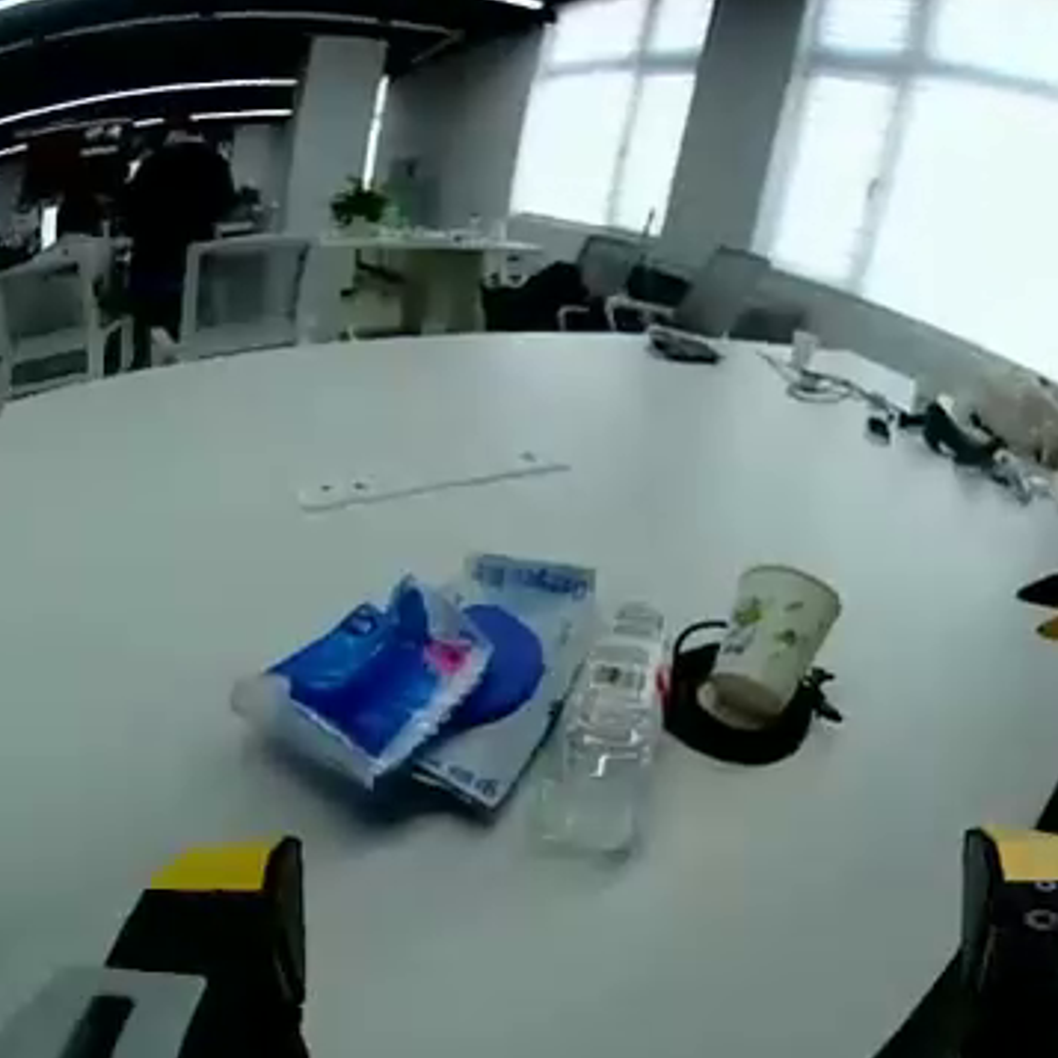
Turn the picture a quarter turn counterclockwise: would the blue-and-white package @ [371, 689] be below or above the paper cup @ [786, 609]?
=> below
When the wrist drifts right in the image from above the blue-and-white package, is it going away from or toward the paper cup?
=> toward
